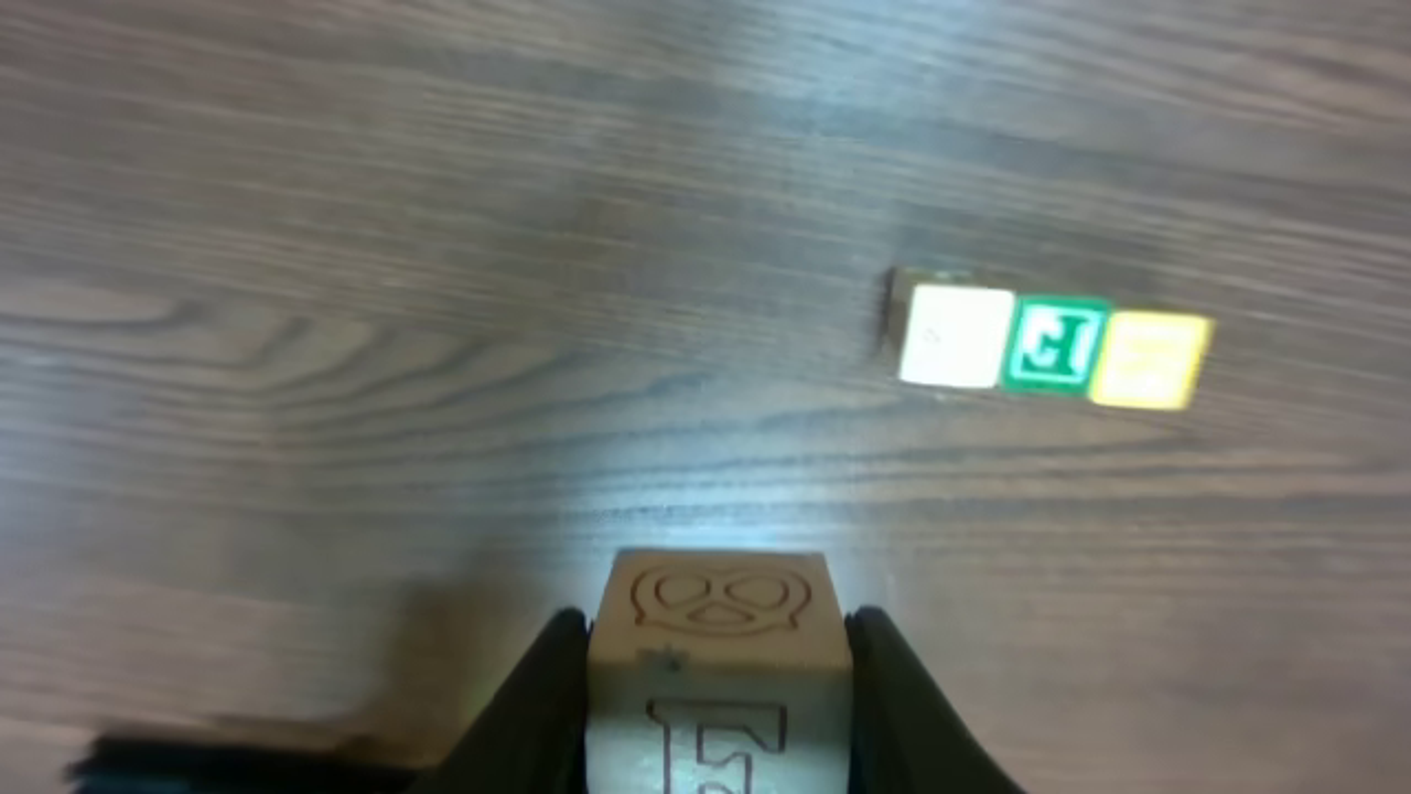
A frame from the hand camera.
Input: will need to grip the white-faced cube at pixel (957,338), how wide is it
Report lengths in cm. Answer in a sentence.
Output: The width across the white-faced cube at pixel (957,338) works out to 3.1 centimetres.
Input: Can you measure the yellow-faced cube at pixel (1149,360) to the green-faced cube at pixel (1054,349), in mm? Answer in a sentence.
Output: Taking depth into account, the yellow-faced cube at pixel (1149,360) and the green-faced cube at pixel (1054,349) are 30 millimetres apart.
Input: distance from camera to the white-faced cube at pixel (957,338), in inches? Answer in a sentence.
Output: In camera coordinates, the white-faced cube at pixel (957,338) has a depth of 8.5 inches.
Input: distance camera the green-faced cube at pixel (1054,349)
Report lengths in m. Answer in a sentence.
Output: The green-faced cube at pixel (1054,349) sits 0.216 metres from the camera.
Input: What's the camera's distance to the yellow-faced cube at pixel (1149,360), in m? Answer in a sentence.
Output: In camera coordinates, the yellow-faced cube at pixel (1149,360) has a depth of 0.218 metres.
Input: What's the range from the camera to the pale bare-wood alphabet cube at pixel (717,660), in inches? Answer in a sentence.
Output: The camera is separated from the pale bare-wood alphabet cube at pixel (717,660) by 3.2 inches.
